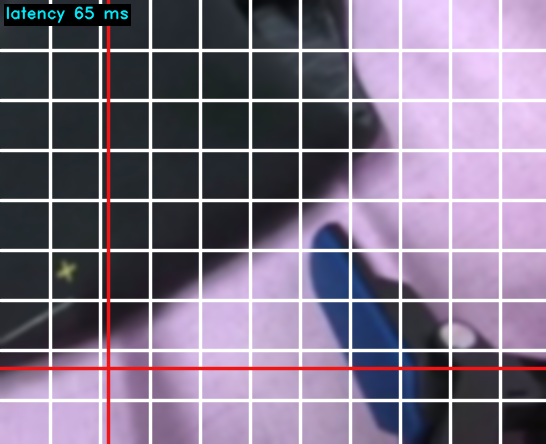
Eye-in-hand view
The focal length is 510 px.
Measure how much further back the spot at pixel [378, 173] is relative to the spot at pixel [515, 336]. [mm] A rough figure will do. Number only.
29
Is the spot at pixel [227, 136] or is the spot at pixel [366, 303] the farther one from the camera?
spot at pixel [227, 136]
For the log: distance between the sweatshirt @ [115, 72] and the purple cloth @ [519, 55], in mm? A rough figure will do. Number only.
119
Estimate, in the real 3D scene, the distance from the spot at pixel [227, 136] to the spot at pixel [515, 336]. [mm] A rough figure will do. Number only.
91
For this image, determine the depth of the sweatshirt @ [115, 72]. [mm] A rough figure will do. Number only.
143
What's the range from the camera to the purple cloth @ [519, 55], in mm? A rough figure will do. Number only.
121
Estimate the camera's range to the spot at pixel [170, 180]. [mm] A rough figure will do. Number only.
138
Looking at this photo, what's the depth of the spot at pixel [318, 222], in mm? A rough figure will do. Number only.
138
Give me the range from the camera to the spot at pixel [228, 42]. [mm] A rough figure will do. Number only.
133
